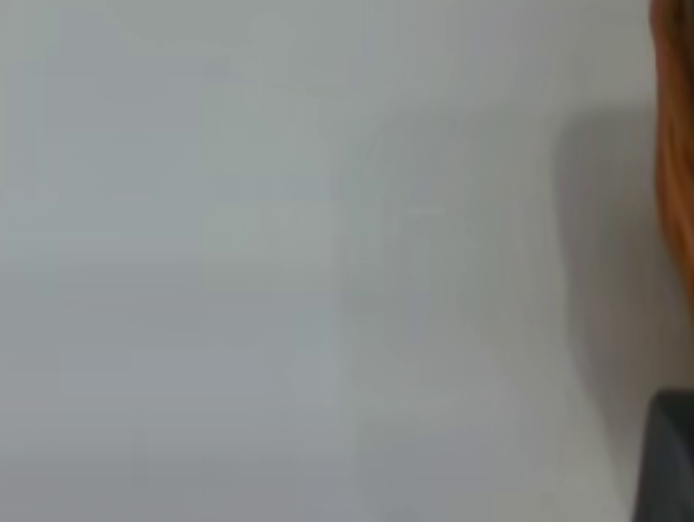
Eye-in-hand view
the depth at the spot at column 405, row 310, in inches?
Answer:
Somewhere near 19.2 inches.
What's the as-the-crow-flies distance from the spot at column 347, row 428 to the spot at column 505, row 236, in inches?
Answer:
About 4.0 inches apart.
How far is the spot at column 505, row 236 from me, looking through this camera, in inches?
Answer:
Roughly 20.1 inches from the viewpoint.
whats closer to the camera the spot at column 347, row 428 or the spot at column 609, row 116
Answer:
the spot at column 347, row 428
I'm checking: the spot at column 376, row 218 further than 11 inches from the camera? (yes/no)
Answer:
Yes
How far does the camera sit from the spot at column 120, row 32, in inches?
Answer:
Maybe 21.2 inches.
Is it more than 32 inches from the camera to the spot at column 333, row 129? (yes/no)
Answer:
No
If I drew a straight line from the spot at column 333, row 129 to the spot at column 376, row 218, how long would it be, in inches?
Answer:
Roughly 1.7 inches in a straight line.
